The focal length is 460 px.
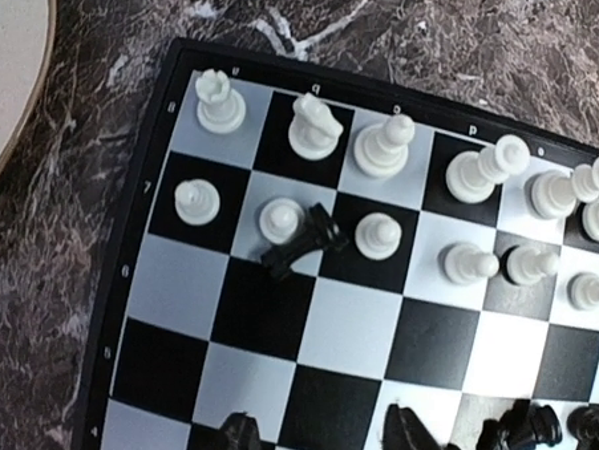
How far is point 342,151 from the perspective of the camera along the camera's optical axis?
16.4cm

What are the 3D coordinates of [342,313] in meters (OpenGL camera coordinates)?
(0.015, -0.031, -0.159)

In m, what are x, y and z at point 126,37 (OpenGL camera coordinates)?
(-0.078, 0.083, -0.183)

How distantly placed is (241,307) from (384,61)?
4.63 inches

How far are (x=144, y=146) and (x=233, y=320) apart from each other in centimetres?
7.2

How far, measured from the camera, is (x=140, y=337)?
15.6cm

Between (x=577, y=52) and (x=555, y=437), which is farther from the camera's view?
(x=577, y=52)

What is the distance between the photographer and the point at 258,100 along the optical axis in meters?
0.165

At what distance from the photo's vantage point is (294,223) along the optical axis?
152 mm

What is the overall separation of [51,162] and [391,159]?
141mm

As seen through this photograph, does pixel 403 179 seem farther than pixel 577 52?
No

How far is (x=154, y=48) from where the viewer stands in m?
0.183

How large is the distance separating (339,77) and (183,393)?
131mm

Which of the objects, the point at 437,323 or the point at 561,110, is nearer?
the point at 437,323

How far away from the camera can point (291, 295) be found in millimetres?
159

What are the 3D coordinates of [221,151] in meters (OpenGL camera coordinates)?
(-0.029, 0.026, -0.163)

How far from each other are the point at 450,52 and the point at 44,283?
205 millimetres

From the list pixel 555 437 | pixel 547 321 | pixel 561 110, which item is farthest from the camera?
pixel 561 110

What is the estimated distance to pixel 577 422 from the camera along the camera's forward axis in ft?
0.504

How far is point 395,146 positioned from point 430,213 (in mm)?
37

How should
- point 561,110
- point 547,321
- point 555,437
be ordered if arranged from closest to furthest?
point 555,437 < point 547,321 < point 561,110

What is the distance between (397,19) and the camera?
0.188 meters

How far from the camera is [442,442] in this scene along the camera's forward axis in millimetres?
154
